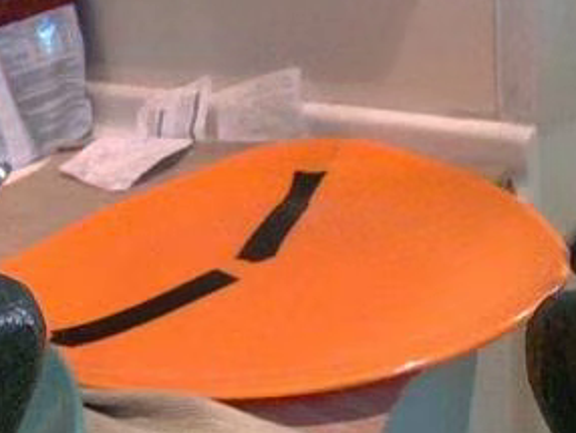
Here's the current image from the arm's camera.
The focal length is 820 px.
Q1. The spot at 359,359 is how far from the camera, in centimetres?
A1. 27.2 centimetres.

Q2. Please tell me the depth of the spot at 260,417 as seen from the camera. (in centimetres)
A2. 25.8 centimetres.

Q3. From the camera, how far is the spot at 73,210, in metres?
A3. 0.474 metres.

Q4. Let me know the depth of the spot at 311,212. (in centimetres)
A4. 39.8 centimetres.

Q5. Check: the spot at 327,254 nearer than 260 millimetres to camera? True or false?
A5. False.

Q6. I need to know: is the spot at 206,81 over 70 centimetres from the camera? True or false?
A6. False.

